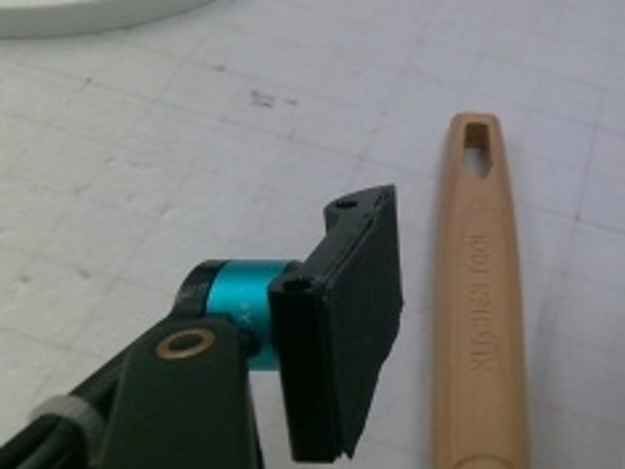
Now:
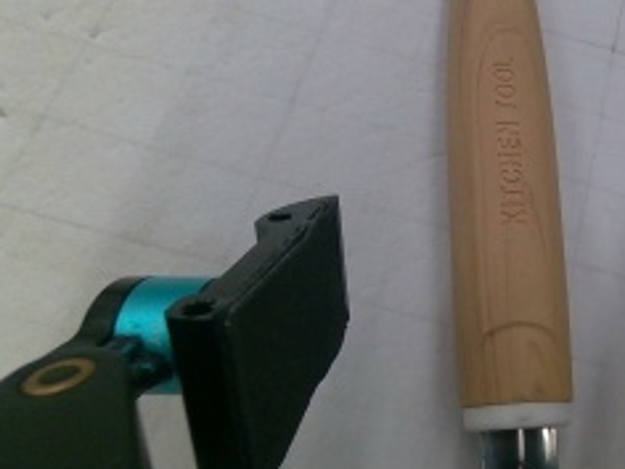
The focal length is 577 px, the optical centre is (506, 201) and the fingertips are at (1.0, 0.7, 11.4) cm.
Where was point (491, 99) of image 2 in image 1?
[467, 266]
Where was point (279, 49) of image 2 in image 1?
[304, 221]
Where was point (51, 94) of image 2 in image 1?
[125, 260]
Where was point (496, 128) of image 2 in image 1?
[470, 290]
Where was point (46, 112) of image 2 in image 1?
[119, 275]
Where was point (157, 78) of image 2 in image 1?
[207, 246]
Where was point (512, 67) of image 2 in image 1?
[486, 239]
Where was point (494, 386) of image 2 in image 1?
out of view
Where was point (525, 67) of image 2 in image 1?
[497, 239]
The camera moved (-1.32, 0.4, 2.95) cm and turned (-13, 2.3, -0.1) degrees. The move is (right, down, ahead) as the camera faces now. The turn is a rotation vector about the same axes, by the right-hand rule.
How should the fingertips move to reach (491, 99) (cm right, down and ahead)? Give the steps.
Same point in image 1: (467, 266)
Lens distortion: small
Without the rotation = (467, 266) rotated by (13, -2.3, 0.1) degrees = (444, 134)
Parallax in x = 444 − 491 = -47 px
Pixels from centre = 444 − 506 = -62 px
Depth = (focal length × move right − pixels from centre × move ahead) ÷ parallax = (577 × (-1.32) − (-62) × 2.95) ÷ (-47) = (-761.64 − (-182.9)) ÷ (-47) = -578.74 ÷ (-47) = 12.3 cm
Right of the camera = (x − centre x) × depth ÷ focal length = (491 − 506) × 12.3 ÷ 577 = -0.3 cm
Down from the camera = (y − centre y) × depth ÷ focal length = (99 − 201) × 12.3 ÷ 577 = -2.2 cm
From the fingertips = (right, down, depth) − fingertips = (-0.3, -2.2, 12.3) − (1.0, 0.7, 11.4) = (-1.3, -2.9, 0.9) cm
Would the fingertips close on that exact spot? no
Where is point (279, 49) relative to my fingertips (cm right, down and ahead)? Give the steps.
Same point in image 1: (304, 221)
Lens distortion: small
Without the rotation = (304, 221) rotated by (13, -2.3, 0.1) degrees = (274, 88)
Parallax in y = 88 − 49 = 39 px
Pixels from centre = 88 − 201 = -113 px
Depth = (focal length × move down − pixels from centre × move ahead) ÷ parallax = (577 × 0.4 − (-113) × 2.95) ÷ 39 = (230.8 − (-333.35)) ÷ 39 = 564.15 ÷ 39 = 14.5 cm
Right of the camera = (x − centre x) × depth ÷ focal length = (279 − 506) × 14.5 ÷ 577 = -5.7 cm
Down from the camera = (y − centre y) × depth ÷ focal length = (49 − 201) × 14.5 ÷ 577 = -3.8 cm
From the fingertips = (right, down, depth) − fingertips = (-5.7, -3.8, 14.5) − (1.0, 0.7, 11.4) = (-6.7, -4.5, 3.1) cm
Would the fingertips close on that exact spot? no
